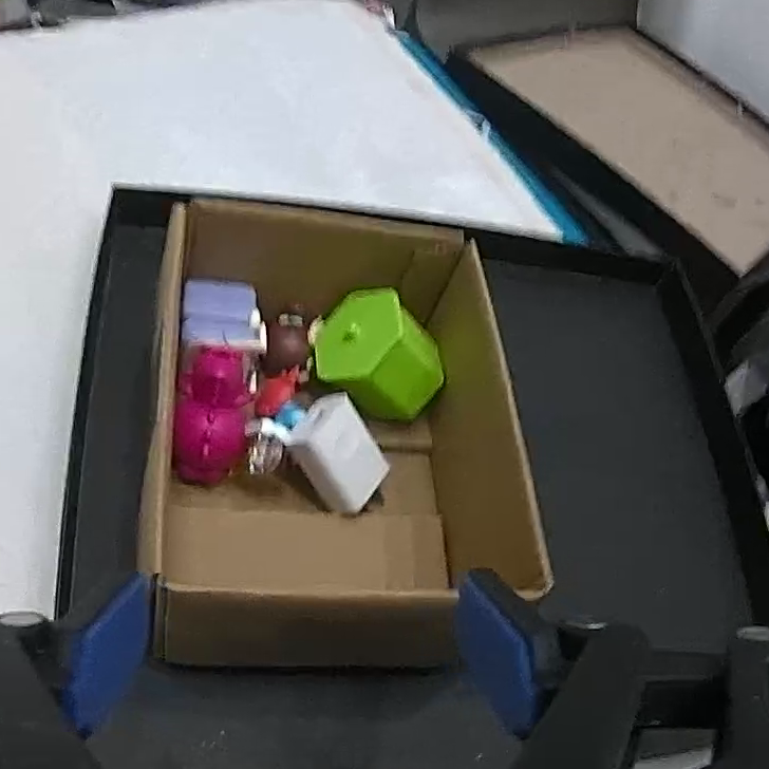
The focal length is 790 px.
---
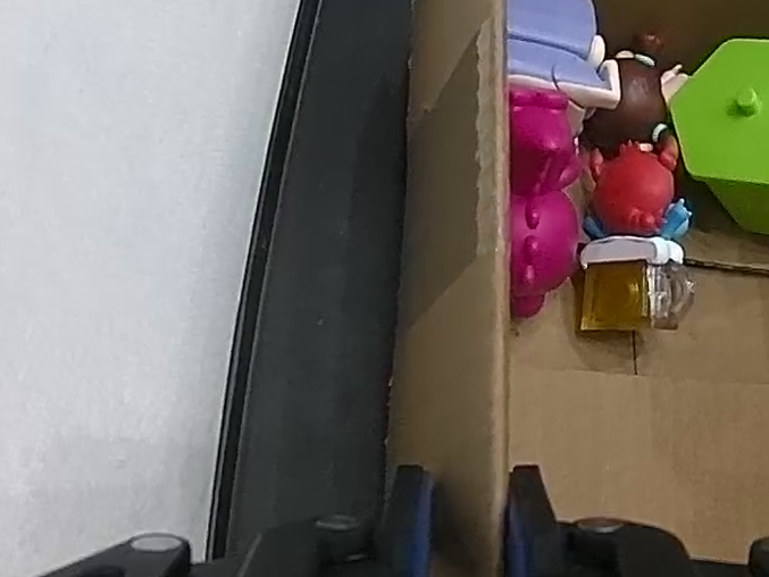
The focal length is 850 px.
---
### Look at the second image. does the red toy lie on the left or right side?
Right.

